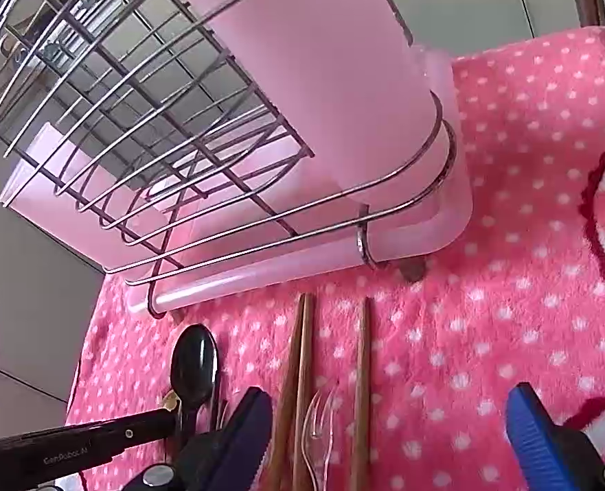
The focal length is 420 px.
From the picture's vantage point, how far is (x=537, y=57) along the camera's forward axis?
0.232m

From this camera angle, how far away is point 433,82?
0.237 metres

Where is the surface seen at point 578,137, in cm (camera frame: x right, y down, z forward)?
(14.6, -6.3, 18.9)

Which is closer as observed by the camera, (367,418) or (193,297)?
(367,418)

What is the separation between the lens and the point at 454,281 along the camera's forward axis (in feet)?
0.650

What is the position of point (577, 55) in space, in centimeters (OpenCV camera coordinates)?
(16.9, -13.0, 21.1)

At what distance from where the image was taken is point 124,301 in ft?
1.247

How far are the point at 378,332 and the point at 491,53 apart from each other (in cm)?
21.4

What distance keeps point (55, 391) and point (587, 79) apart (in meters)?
1.050

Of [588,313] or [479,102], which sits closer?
[588,313]

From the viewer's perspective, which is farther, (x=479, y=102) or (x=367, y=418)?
(x=479, y=102)

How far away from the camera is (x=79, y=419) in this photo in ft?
1.081

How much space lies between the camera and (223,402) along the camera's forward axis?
9.56 inches

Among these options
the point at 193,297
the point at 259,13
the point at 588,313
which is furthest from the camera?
the point at 193,297

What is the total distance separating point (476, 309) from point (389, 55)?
119 mm

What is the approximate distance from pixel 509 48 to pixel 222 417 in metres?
0.311

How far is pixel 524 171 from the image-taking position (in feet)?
0.667

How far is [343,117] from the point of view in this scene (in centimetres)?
15.4

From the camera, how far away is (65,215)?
0.819 feet

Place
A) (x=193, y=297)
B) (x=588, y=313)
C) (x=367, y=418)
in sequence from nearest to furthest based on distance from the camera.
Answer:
(x=588, y=313)
(x=367, y=418)
(x=193, y=297)

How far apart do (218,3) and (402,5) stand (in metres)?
0.864

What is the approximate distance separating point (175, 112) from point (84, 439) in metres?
1.038

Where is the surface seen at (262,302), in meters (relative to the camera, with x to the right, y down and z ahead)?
(-0.026, 0.036, 0.269)
